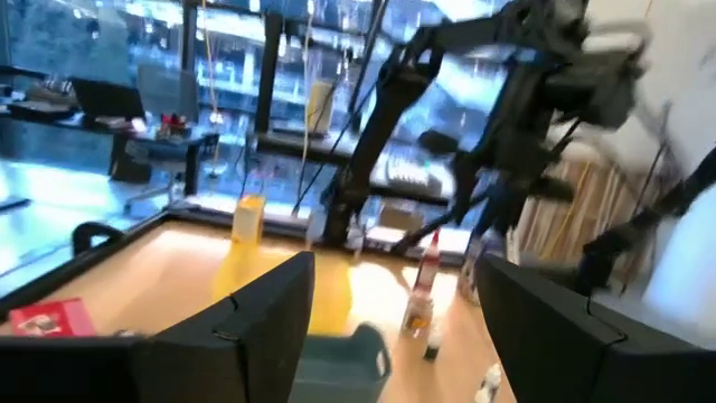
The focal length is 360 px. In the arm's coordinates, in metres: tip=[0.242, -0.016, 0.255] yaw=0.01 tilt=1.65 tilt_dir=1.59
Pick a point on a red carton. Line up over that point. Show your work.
Red carton: pixel (58, 318)
Spot straight below the gripper: below the picture
Gap right in the picture ≈ -0.212 m
Gap up in the picture ≈ 0.136 m
Picture right, in the arm's axes = (cos(yaw), sin(yaw)) = (cos(0.01), sin(0.01)) = (1.000, 0.010)
Picture up, in the arm's axes = (-sin(yaw), cos(yaw)) = (-0.010, 1.000)
Move = gap right * picture right + gap up * picture up = -0.212 * (1.000, 0.010) + 0.136 * (-0.010, 1.000) = (-0.213, 0.134) m
New position = tip + move = (0.242, -0.016) + (-0.213, 0.134) = (0.029, 0.118) m
Length of the move = sqrt((-0.213)^2 + 0.134^2) = 0.252 m
Lined up to begin with (within 0.02 m)? 0.252 >= 0.02, so no
